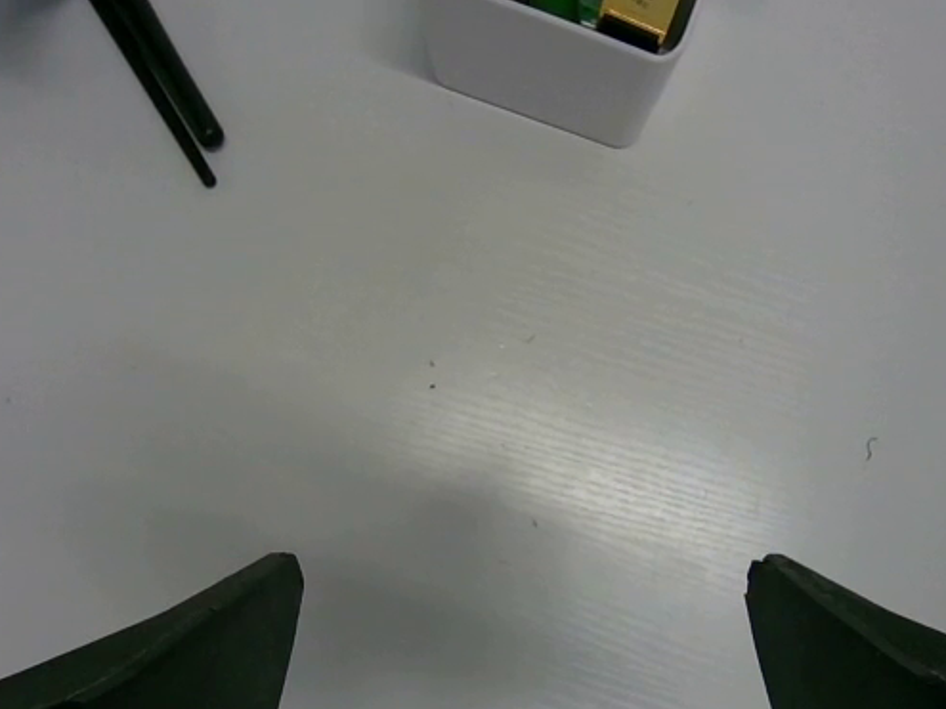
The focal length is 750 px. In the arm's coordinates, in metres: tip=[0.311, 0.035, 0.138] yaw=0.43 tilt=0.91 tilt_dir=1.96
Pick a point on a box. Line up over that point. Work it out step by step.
Box: pixel (541, 79)
Going straight down, the gripper lands at: (505, 533)
Offset right in the picture ≈ 0.014 m
Offset up in the picture ≈ 0.172 m
Picture right, in the arm's axes = (cos(yaw), sin(yaw)) = (cos(0.43), sin(0.43)) = (0.909, 0.417)
Picture up, in the arm's axes = (-sin(yaw), cos(yaw)) = (-0.417, 0.909)
Move = offset right × picture right + offset up × picture up = 0.014 × (0.909, 0.417) + 0.172 × (-0.417, 0.909) = (-0.059, 0.162) m
Target = tip + move = (0.311, 0.035) + (-0.059, 0.162) = (0.252, 0.197) m
Distance to move = √((-0.059)² + 0.162²) = 0.172 m
Lined up before moving (within 0.02 m)? 0.172 ≥ 0.02, so no
